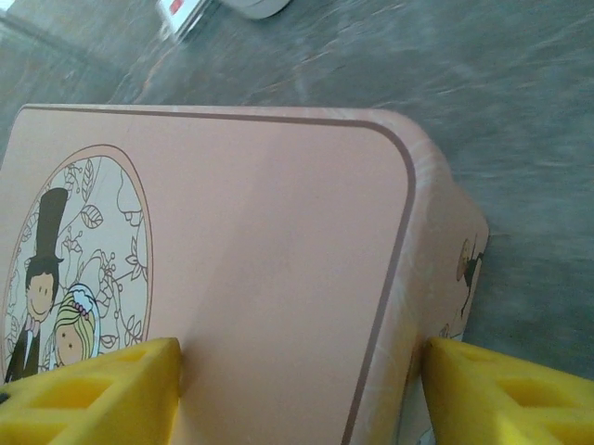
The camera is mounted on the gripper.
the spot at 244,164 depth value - 9.2 cm.
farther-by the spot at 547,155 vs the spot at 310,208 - 4.8 cm.
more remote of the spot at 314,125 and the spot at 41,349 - The spot at 41,349.
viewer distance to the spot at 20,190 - 17.6 cm.
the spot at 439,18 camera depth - 15.8 cm.
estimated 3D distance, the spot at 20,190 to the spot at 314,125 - 16.9 cm.
